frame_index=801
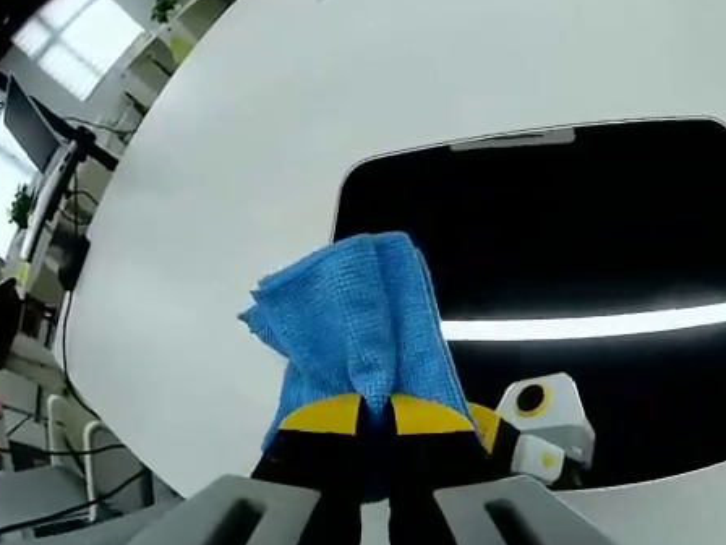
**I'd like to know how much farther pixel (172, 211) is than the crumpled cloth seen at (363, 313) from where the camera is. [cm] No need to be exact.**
Approx. 18 cm.

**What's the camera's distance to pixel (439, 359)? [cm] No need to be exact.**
Approx. 11 cm.

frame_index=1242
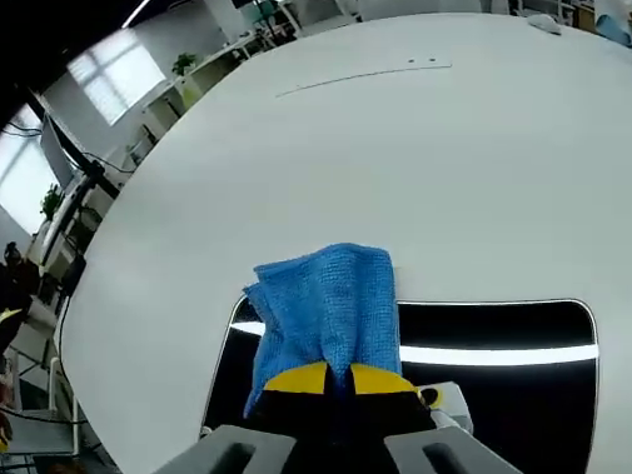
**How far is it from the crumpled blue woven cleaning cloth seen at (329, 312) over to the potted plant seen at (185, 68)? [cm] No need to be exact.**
Approx. 457 cm.

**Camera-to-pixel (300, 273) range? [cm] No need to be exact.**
Approx. 13 cm.

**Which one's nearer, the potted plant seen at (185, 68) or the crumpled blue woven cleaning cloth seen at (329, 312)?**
The crumpled blue woven cleaning cloth.

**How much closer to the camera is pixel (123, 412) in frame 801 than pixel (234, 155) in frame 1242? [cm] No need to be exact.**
11 cm.

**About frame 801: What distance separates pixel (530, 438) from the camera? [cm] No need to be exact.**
Approx. 10 cm.

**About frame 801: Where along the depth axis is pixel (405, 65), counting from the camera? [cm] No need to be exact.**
Approx. 21 cm.

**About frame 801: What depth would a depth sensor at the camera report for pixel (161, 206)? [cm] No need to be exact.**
Approx. 31 cm.

